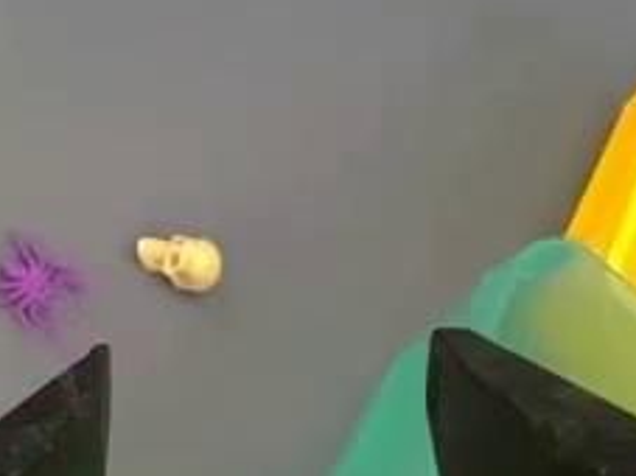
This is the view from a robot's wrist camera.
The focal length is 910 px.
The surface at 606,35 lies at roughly forty-one centimetres from the camera.
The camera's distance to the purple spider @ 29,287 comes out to twenty-four centimetres.
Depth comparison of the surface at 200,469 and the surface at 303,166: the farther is the surface at 303,166.
